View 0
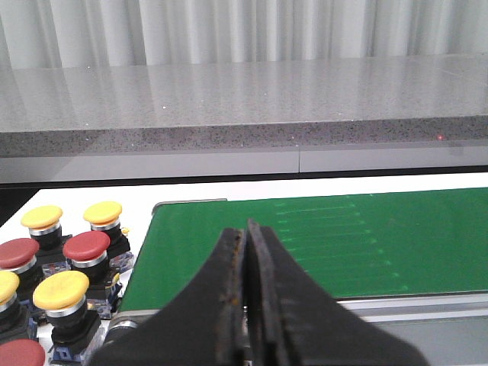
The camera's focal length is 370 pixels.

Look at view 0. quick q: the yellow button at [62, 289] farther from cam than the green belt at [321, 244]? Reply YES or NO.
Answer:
NO
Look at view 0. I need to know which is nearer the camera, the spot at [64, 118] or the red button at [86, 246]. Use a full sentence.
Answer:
Comparing how far the spot at [64, 118] and the red button at [86, 246] are from the camera, the nearer is the red button at [86, 246].
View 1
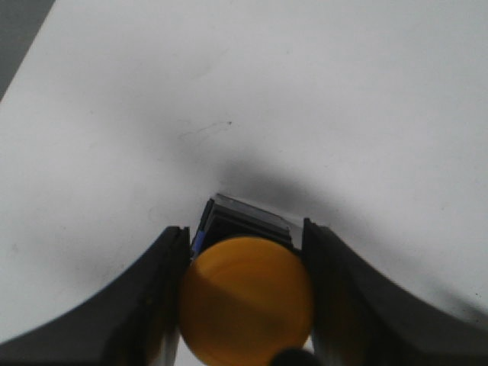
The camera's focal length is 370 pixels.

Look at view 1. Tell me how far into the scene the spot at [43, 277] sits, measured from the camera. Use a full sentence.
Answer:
The depth of the spot at [43, 277] is 173 mm.
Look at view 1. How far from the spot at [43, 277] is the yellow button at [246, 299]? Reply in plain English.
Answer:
Straight-line distance, the yellow button at [246, 299] to the spot at [43, 277]: 119 mm.
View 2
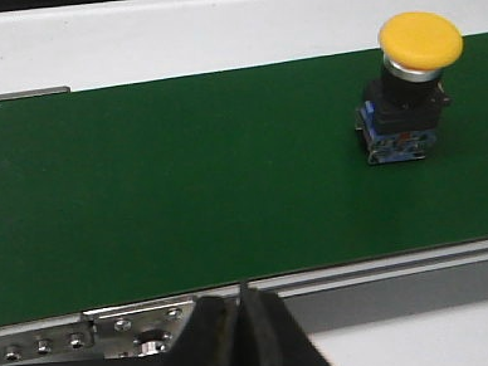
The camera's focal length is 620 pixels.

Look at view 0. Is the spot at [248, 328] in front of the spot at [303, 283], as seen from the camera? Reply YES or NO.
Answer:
NO
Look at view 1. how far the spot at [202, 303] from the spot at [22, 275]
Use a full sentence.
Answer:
Going straight from the spot at [202, 303] to the spot at [22, 275] covers 116 mm.
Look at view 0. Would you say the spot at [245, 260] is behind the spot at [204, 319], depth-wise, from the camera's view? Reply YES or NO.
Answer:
YES
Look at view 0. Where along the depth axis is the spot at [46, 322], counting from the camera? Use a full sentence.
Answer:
The z-distance from the camera to the spot at [46, 322] is 353 mm.
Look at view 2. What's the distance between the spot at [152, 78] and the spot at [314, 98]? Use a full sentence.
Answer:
The straight-line distance between the spot at [152, 78] and the spot at [314, 98] is 164 mm.
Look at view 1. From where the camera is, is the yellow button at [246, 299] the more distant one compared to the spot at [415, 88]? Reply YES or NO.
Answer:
NO
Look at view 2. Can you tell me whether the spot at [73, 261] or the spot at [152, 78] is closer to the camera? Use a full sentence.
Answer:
Of the two, the spot at [73, 261] and the spot at [152, 78], the one nearest the camera is the spot at [73, 261].
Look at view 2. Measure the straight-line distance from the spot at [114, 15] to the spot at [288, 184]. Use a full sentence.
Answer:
The direct distance between the spot at [114, 15] and the spot at [288, 184] works out to 283 mm.
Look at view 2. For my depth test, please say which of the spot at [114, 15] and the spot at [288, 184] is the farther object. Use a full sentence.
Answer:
Of the pair the spot at [114, 15] and the spot at [288, 184], the one farther out is the spot at [114, 15].
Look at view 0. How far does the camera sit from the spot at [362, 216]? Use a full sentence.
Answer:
In camera coordinates, the spot at [362, 216] has a depth of 362 mm.
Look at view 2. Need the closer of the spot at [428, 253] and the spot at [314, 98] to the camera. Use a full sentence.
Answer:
In the depth comparison of the spot at [428, 253] and the spot at [314, 98], the closer one is the spot at [428, 253].
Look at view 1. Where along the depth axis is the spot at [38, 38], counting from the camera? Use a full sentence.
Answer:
The distance from the camera to the spot at [38, 38] is 164 mm.
